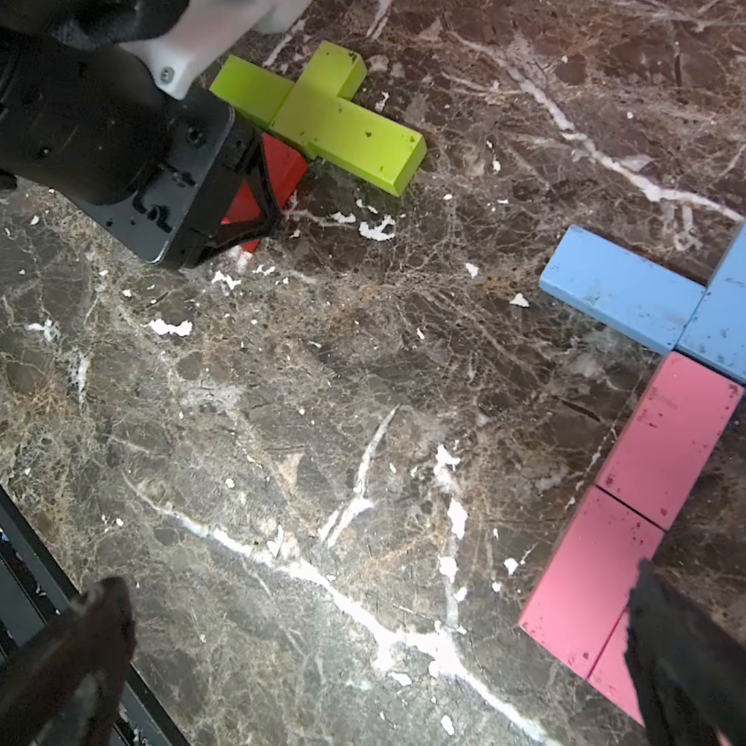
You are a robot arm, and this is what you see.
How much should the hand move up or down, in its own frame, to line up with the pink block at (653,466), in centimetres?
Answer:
down: 4.8 cm
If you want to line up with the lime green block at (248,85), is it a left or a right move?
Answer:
left
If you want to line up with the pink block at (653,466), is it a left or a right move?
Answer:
right
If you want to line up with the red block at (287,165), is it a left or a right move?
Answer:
left
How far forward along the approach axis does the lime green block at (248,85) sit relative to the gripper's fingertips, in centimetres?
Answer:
27.1 cm
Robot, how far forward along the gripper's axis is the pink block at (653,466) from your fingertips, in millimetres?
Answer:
88 mm
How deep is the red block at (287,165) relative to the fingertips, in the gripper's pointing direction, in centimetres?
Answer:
22.7 cm
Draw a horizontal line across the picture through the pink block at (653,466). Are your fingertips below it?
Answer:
yes
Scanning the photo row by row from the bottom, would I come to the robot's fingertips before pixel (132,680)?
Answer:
no
